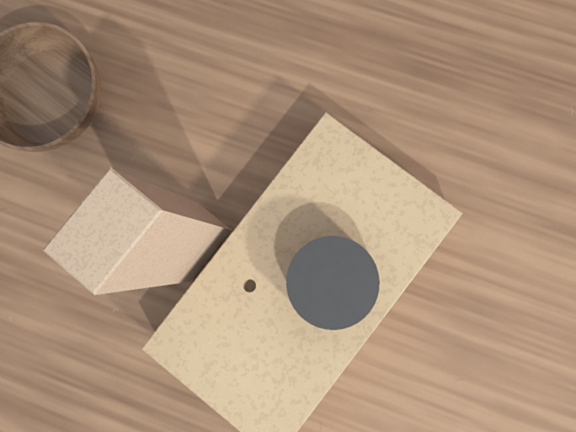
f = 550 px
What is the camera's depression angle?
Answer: 83°
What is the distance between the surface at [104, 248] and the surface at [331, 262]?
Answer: 103 mm
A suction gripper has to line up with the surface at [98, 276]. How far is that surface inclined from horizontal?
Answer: 1°
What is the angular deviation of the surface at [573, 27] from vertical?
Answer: 90°
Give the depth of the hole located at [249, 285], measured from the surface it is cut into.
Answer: 8 mm
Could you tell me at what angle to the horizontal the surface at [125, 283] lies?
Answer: 90°
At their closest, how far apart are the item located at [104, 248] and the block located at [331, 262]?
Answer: 6 mm
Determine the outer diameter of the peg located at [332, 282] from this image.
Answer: 42 mm
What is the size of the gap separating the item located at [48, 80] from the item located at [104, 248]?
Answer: 71 mm
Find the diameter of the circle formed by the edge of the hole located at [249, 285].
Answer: 7 mm
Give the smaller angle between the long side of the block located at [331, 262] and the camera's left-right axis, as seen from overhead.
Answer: 52°
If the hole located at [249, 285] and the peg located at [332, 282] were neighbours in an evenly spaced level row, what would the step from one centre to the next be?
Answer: 41 mm
